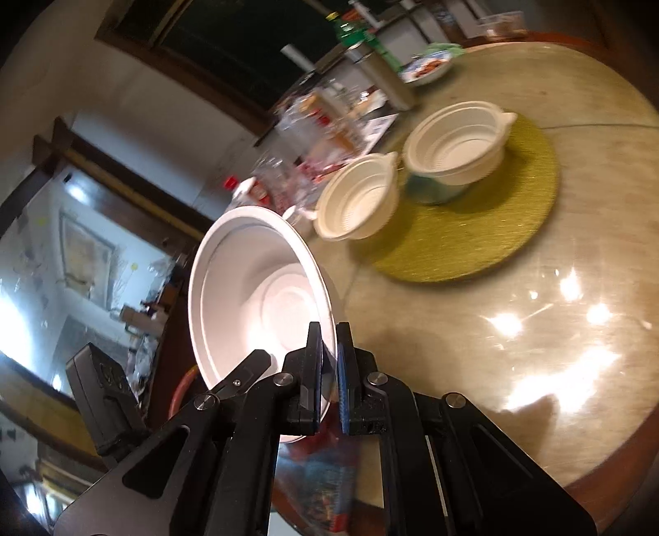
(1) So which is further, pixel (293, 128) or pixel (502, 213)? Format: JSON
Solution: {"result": "pixel (293, 128)"}
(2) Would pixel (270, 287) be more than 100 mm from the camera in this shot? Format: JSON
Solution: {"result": true}
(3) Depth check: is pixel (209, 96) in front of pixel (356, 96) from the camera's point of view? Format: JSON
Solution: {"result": false}
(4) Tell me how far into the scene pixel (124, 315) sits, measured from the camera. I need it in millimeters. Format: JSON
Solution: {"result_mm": 965}
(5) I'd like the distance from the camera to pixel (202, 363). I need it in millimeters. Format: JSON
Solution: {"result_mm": 185}
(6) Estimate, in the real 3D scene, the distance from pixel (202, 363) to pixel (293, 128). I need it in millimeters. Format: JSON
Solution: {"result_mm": 500}
